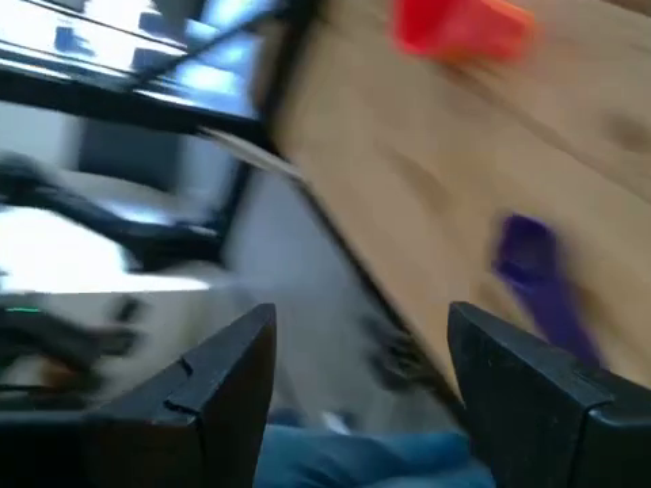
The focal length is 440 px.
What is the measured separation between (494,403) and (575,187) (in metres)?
0.295

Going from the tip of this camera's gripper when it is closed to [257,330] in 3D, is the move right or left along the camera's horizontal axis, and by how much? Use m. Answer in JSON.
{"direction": "left", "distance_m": 0.024}

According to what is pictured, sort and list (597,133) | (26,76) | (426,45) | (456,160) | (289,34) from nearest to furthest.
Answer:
(597,133)
(426,45)
(456,160)
(26,76)
(289,34)

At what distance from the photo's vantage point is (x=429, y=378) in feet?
1.371

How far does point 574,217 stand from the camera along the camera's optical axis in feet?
1.064

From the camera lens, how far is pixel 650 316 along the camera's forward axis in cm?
28.3

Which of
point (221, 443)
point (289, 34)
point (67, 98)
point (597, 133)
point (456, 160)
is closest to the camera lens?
point (221, 443)

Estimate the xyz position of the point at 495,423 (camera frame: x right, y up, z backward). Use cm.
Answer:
(3.2, -3.4, -8.3)

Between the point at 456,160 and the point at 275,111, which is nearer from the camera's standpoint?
the point at 456,160

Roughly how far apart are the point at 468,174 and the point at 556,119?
0.086 m

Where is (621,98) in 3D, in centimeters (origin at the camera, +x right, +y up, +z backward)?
(20.4, 10.1, -30.1)

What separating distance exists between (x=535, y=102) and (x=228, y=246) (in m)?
0.601

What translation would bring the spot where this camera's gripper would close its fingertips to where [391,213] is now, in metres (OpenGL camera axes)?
(0.061, 0.052, -0.371)

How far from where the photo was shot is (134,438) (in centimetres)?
4.1

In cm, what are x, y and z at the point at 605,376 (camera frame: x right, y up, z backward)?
(4.4, -2.1, -6.8)

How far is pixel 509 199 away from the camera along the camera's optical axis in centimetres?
36.7

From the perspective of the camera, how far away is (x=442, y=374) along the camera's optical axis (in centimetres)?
41.6

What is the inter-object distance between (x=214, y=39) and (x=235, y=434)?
1.977 feet

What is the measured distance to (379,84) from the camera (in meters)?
0.501

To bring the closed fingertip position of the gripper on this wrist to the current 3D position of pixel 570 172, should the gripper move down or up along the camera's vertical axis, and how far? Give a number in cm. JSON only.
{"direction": "up", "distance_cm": 7.2}

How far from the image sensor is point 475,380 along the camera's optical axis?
0.091m

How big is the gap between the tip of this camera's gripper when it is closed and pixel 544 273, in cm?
26.1

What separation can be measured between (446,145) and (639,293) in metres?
0.205

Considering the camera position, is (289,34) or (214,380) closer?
(214,380)

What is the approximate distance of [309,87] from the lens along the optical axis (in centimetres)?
61.9

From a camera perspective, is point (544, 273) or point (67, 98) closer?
point (544, 273)

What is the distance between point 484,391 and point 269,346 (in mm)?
44
